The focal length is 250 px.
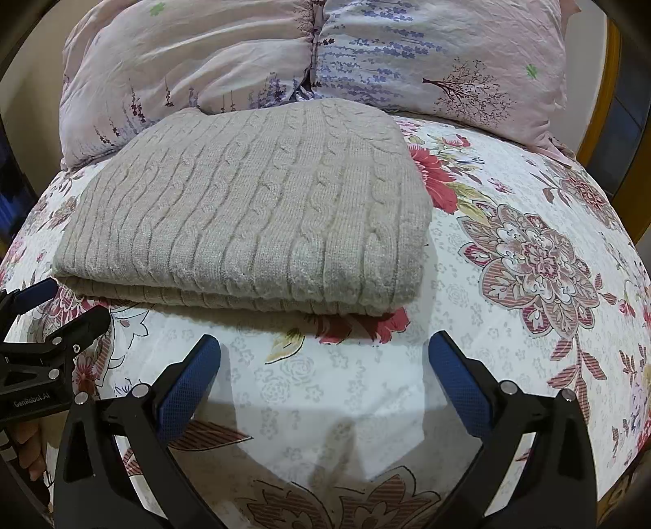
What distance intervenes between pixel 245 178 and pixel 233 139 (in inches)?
1.68

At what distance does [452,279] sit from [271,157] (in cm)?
12.2

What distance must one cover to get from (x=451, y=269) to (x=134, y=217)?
0.576 ft

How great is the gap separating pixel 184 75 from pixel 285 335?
13.27 inches

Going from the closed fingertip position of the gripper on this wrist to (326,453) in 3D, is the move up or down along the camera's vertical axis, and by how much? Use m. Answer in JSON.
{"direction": "down", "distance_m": 0.038}

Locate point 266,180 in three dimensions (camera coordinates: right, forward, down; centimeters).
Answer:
(-2.9, 11.6, -4.1)

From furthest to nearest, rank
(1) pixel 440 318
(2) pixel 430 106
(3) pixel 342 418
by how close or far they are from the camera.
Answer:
1. (2) pixel 430 106
2. (1) pixel 440 318
3. (3) pixel 342 418

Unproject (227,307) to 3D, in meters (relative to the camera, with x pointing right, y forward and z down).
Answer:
(-0.046, 0.110, 0.020)

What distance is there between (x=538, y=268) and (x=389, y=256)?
5.74 inches

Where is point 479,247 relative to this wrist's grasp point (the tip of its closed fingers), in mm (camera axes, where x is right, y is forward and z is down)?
(103, 16, -48)

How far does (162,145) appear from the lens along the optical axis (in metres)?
0.135

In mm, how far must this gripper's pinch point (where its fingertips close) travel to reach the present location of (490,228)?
142

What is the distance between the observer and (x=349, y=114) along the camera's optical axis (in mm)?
171

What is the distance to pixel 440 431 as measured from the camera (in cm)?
7.9

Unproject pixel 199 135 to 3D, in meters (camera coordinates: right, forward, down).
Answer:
(-0.088, 0.142, -0.090)

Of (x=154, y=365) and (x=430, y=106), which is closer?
(x=154, y=365)

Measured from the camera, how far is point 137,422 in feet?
0.143

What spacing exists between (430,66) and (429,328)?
0.313 m

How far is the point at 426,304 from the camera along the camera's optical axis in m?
0.118

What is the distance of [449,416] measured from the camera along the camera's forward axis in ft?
0.271

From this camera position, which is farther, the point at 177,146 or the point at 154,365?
the point at 177,146

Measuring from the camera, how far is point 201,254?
0.090 metres

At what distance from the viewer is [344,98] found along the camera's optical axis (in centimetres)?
27.8

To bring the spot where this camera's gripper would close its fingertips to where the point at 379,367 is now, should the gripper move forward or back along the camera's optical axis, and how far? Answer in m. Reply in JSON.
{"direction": "back", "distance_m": 0.030}

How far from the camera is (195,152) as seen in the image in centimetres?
12.7

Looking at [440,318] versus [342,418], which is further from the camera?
[440,318]

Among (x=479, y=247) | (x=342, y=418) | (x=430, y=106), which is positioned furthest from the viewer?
(x=430, y=106)
